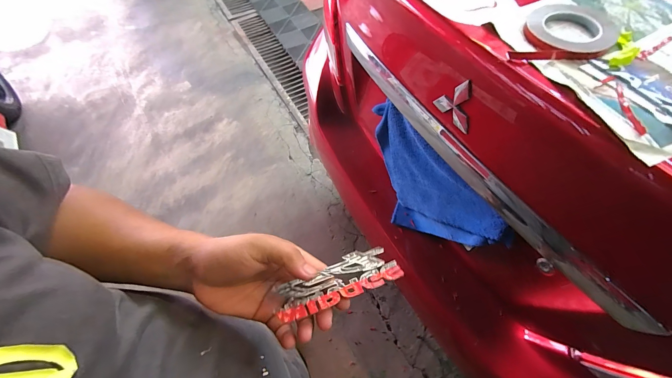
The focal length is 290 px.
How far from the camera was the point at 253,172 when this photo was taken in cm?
174.1

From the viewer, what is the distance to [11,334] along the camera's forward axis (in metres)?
0.17

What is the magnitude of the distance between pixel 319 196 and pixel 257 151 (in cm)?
50.8

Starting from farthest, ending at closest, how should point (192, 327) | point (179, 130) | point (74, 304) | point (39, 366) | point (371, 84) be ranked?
point (179, 130) > point (371, 84) > point (192, 327) > point (74, 304) > point (39, 366)

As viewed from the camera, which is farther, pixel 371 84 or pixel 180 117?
pixel 180 117

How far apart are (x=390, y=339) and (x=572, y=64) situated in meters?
1.17

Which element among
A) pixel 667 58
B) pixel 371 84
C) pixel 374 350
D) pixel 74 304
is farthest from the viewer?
pixel 374 350

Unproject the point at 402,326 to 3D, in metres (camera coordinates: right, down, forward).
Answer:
(0.292, 0.602, 1.285)

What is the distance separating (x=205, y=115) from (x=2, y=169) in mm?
1906

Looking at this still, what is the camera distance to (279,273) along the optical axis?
0.32 m

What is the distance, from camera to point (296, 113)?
205.5 centimetres

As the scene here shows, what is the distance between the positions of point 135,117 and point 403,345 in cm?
219.7

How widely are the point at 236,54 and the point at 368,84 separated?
2.05 m

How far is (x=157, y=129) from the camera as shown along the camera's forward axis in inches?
77.74

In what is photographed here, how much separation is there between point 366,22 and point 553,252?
3.638 feet

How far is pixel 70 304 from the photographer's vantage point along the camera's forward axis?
210 millimetres

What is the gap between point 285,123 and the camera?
198.7 cm

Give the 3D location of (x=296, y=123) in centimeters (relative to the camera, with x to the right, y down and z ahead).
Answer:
(-27.1, -44.6, 200.9)

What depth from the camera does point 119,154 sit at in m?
1.96

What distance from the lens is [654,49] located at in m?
0.43

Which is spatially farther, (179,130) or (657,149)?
(179,130)

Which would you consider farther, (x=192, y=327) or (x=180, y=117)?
(x=180, y=117)

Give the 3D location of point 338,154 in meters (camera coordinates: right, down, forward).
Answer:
(0.009, -0.137, 1.151)
